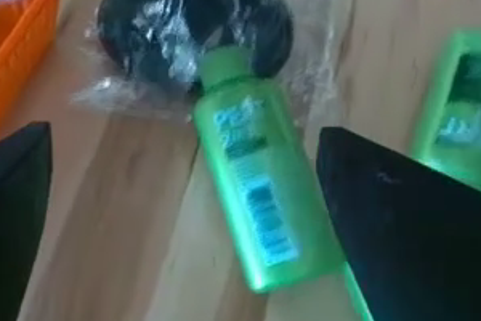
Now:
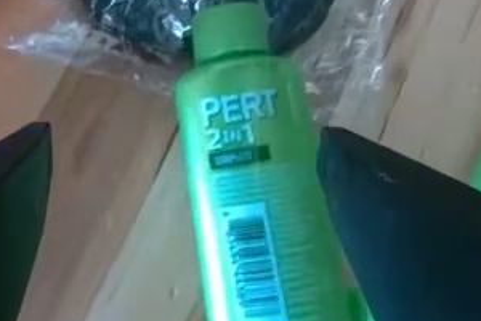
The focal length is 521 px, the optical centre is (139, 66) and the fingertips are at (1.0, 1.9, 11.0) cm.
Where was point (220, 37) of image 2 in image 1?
[218, 71]
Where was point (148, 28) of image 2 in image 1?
[166, 76]
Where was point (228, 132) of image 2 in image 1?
[235, 133]
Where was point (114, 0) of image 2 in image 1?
[139, 59]
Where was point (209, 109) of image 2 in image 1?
[219, 120]
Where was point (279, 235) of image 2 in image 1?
[282, 196]
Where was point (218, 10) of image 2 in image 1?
[214, 52]
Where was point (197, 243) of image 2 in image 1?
[226, 216]
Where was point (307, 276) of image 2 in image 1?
[304, 221]
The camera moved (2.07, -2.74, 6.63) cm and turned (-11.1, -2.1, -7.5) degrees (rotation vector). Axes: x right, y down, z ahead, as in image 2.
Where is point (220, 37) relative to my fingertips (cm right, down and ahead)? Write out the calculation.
Match in image 1: (218, 71)
Lens distortion: small
Corrected for the turn = (218, 71) rotated by (11.1, 2.1, 7.5) degrees = (244, -19)
Parallax in y = -19 − 37 = -56 px
Pixels from centre = -19 − 66 = -85 px
Depth = (focal length × move down − pixels from centre × move ahead) / parallax = (521 × (-2.74) − (-85) × 6.63) / (-56) = (-1427.54 − (-563.55)) / (-56) = -863.99 / (-56) = 15.4 cm
Right of the camera = (x − centre x) × depth / focal length = (220 − 139) × 15.4 / 521 = 2.4 cm
Down from the camera = (y − centre y) × depth / focal length = (37 − 66) × 15.4 / 521 = -0.9 cm
Offset = (right, down, depth) − fingertips = (2.4, -0.9, 15.4) − (1.0, 1.9, 11.0) = (1.4, -2.8, 4.4) cm
Between the fingers? no
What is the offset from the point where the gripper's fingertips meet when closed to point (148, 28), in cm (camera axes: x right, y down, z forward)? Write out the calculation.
Match in image 1: (166, 76)
Lens distortion: small
Corrected for the turn = (166, 76) rotated by (11.1, 2.1, 7.5) degrees = (191, -21)
Parallax in y = -21 − 28 = -49 px
Pixels from centre = -21 − 66 = -87 px
Depth = (focal length × move down − pixels from centre × move ahead) / parallax = (521 × (-2.74) − (-87) × 6.63) / (-49) = (-1427.54 − (-576.81)) / (-49) = -850.73 / (-49) = 17.4 cm
Right of the camera = (x − centre x) × depth / focal length = (148 − 139) × 17.4 / 521 = 0.3 cm
Down from the camera = (y − centre y) × depth / focal length = (28 − 66) × 17.4 / 521 = -1.3 cm
Offset = (right, down, depth) − fingertips = (0.3, -1.3, 17.4) − (1.0, 1.9, 11.0) = (-0.7, -3.2, 6.4) cm
Between the fingers? no
